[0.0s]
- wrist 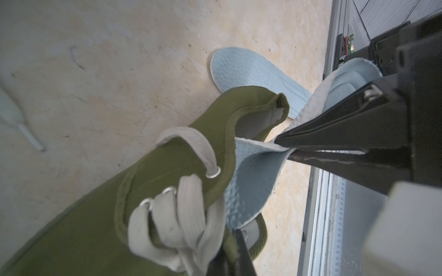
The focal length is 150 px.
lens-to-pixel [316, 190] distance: 0.299 metres
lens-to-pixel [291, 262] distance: 0.243 metres
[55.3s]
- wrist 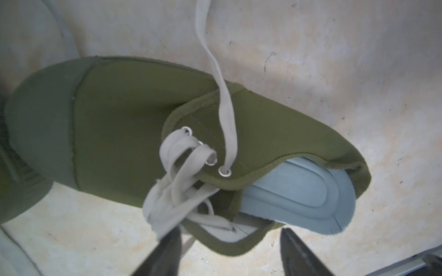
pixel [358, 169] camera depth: 0.121 metres
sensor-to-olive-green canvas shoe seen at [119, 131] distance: 0.105 metres
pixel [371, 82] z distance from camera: 0.161 metres
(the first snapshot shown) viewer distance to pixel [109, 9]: 0.132 metres
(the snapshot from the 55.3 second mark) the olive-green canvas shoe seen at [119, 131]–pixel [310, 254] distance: 0.128 metres
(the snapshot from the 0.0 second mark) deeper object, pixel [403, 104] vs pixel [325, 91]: pixel [325, 91]
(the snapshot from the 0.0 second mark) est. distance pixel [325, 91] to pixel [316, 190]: 0.226 metres
